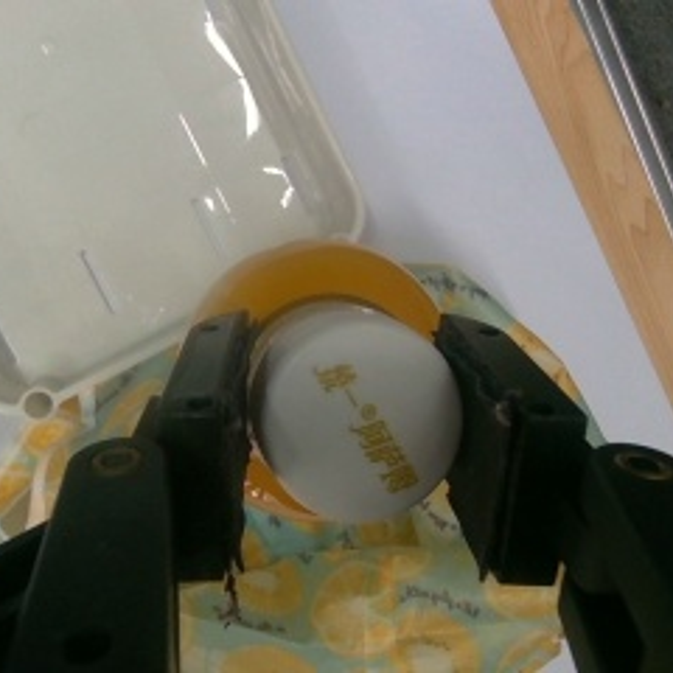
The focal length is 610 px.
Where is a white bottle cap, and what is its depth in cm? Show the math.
Pixel: (354, 399)
Edges: (357, 307), (357, 520)
Size in the image = 520 − 307 = 213 px
True size ≈ 3.1 cm
Distance from the camera = focal length × true size ÷ size in the image = 610 × 3.1 ÷ 213 = 8.9 cm
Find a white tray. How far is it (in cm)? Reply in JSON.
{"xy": [82, 147], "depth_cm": 30.8}
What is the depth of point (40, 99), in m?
0.302
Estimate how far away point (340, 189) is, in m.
0.316
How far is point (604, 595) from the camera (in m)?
0.069
